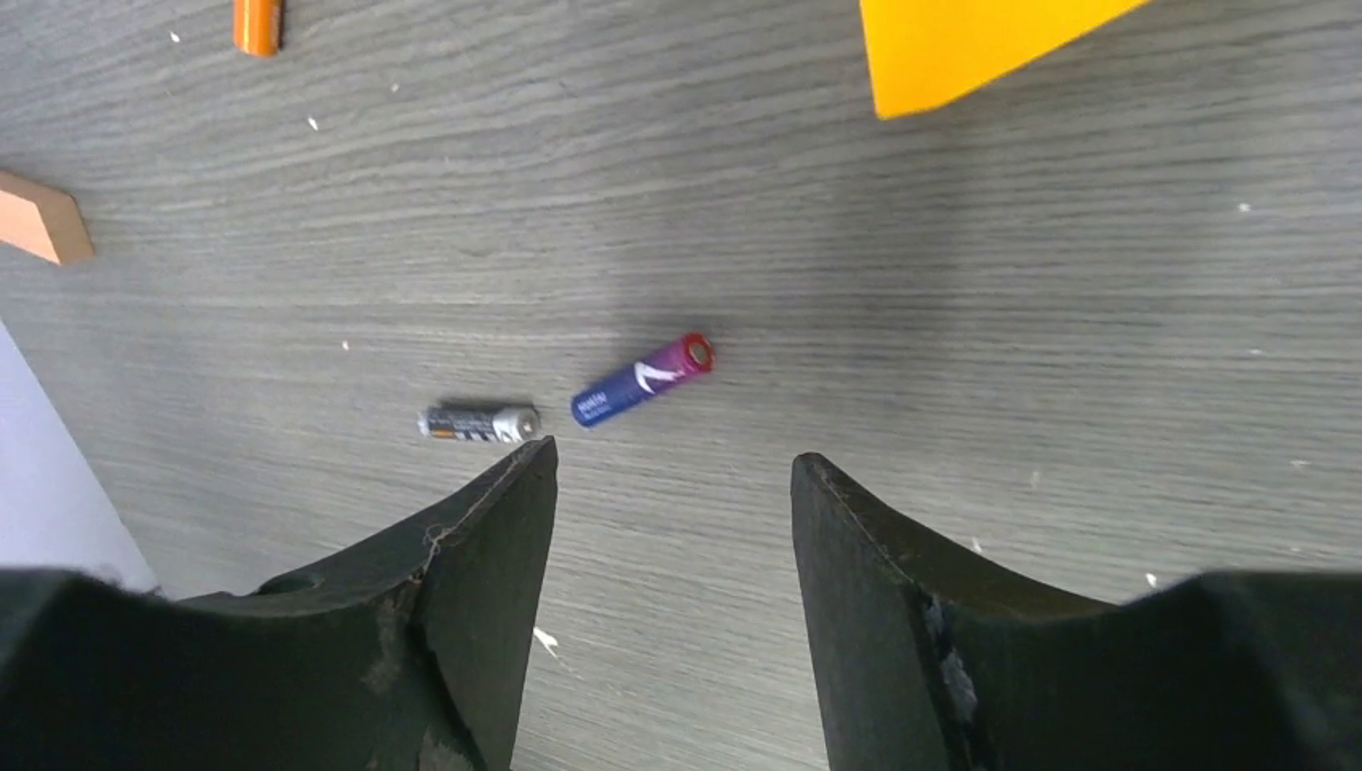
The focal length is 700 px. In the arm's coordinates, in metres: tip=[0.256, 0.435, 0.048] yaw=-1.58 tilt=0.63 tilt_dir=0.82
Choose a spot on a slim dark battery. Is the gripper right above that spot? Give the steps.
Slim dark battery: at (508, 424)
Going straight down, the gripper lands at: (733, 404)
Error right in the picture ≈ -0.066 m
Error up in the picture ≈ -0.019 m
Picture right, in the arm's axes = (cos(yaw), sin(yaw)) = (cos(-1.58), sin(-1.58)) = (-0.009, -1.000)
Picture up, in the arm's axes = (-sin(yaw), cos(yaw)) = (1.000, -0.009)
Move = error right · picture right + error up · picture up = -0.066 · (-0.009, -1.000) + (-0.019) · (1.000, -0.009) = (-0.018, 0.066) m
Target = tip + move = (0.256, 0.435) + (-0.018, 0.066) = (0.238, 0.501) m
Length of the move = √((-0.018)² + 0.066²) = 0.068 m
Lined up (within 0.02 m)? 0.068 ≥ 0.02, so no
